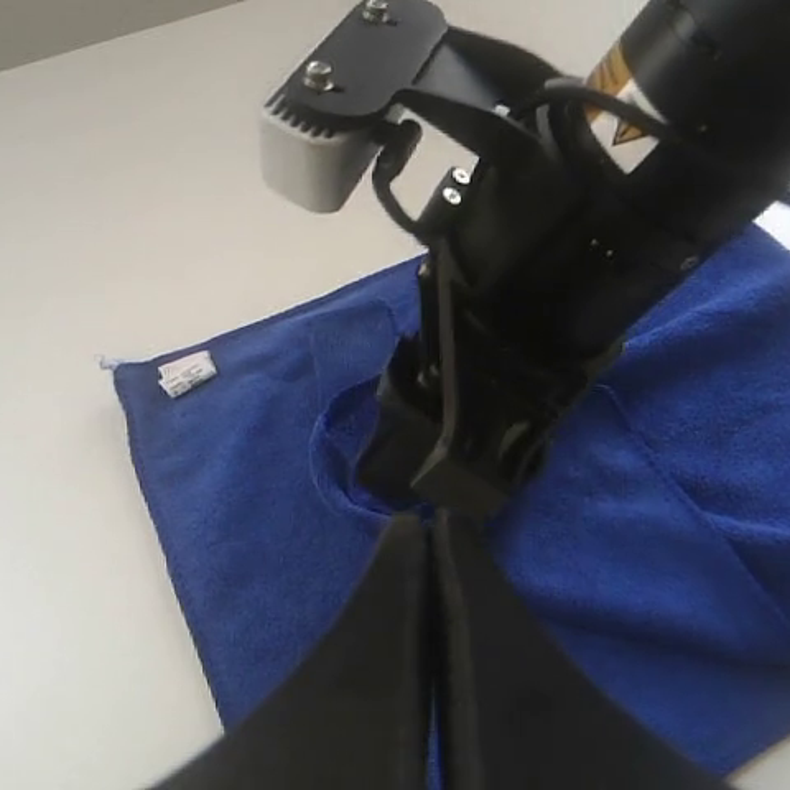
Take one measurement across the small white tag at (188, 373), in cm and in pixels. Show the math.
Real span ≈ 2.9 cm
Opposite edges: (159, 384), (214, 364)
Span in pixels = √((214 - 159)² + (384 - 364)²) = 59 px
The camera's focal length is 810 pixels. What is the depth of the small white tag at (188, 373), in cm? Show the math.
Depth = focal length · real span / span in pixels = 810 · 2.9 / 59 = 39.8 cm
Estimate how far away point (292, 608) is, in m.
0.337
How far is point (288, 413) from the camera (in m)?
0.399
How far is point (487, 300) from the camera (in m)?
0.260
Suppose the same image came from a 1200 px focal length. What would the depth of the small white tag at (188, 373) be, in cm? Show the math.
Depth = focal length · real span / span in pixels = 1200 · 2.9 / 59 = 59.0 cm
